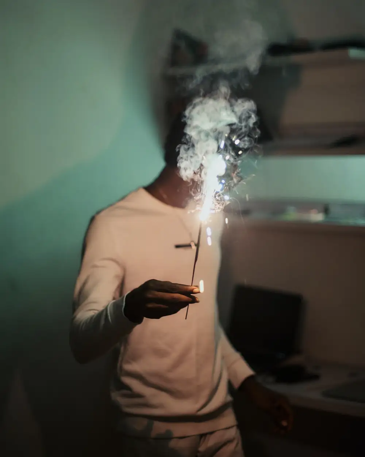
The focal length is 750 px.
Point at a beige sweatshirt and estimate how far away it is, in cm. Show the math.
Location: (165, 346)
Edge pixels: (125, 197), (185, 435)
Size in pixels = sqrt((185 - 125)^2 + (435 - 197)^2) = 245 px
True size ≈ 61.2 cm
Depth = focal length * true size / size in pixels = 750 * 61.2 / 245 = 187.3 cm
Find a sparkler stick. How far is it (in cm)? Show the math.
Location: (195, 260)
Edge pixels: (186, 318), (200, 222)
Size in pixels = sqrt((200 - 186)^2 + (318 - 222)^2) = 97 px
True size ≈ 21.8 cm
Depth = focal length * true size / size in pixels = 750 * 21.8 / 97 = 168.6 cm
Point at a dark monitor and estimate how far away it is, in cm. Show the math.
Location: (265, 325)
Edge pixels: (262, 289), (268, 368)
Size in pixels = sqrt((268 - 262)^2 + (368 - 289)^2) = 79 px
True size ≈ 28.6 cm
Depth = focal length * true size / size in pixels = 750 * 28.6 / 79 = 271.5 cm
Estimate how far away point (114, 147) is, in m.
2.499
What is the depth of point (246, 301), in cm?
276.2
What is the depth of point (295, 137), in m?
2.731
